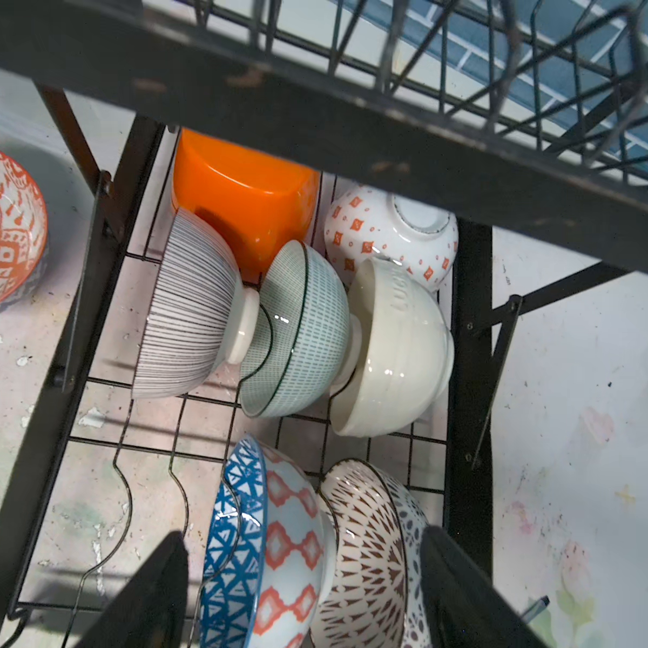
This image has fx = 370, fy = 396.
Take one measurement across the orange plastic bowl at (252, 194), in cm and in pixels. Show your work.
True span: about 9.6 cm
Opposite edges: (173, 190), (306, 232)
Apparent span = sqrt((306 - 173)^2 + (232 - 190)^2) = 139 px
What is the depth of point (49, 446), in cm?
21.9
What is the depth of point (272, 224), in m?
0.245
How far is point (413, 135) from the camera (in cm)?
6.6
